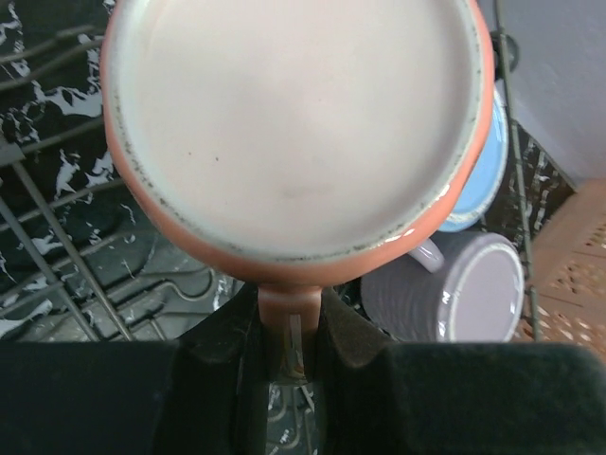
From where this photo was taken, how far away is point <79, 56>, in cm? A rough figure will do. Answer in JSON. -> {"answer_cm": 19}
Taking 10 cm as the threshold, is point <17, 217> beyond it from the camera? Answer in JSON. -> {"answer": true}
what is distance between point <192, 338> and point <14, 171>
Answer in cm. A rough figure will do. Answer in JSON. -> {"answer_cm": 16}
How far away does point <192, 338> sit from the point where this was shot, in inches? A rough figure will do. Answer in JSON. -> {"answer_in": 3}
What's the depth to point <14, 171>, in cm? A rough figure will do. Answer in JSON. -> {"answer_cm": 18}
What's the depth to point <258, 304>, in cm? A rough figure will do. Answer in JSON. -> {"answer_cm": 10}
